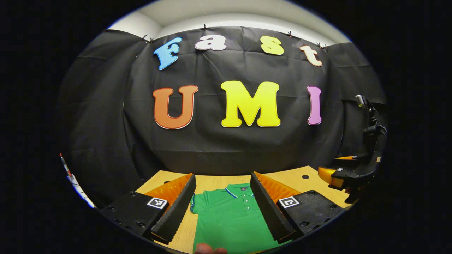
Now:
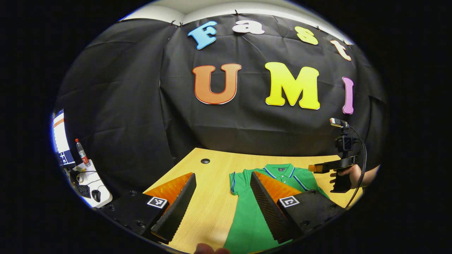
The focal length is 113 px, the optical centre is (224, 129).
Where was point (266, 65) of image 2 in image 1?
[222, 85]
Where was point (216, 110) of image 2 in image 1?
[175, 134]
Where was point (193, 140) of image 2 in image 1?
[157, 163]
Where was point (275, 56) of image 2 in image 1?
[232, 74]
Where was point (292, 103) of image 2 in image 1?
[249, 123]
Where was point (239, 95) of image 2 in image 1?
[196, 118]
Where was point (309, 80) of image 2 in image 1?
[267, 97]
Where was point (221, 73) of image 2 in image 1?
[179, 97]
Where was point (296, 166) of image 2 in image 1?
hidden
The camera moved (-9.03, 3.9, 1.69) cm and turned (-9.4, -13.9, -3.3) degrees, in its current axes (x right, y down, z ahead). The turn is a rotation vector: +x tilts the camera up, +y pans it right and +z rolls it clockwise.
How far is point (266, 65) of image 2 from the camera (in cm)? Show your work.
In image 1: (222, 85)
Lens distortion: too large to triangulate
Estimated depth ≈ 50.5 cm
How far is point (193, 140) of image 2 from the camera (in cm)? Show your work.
In image 1: (157, 163)
Lens distortion: too large to triangulate
Estimated depth ≈ 75.5 cm
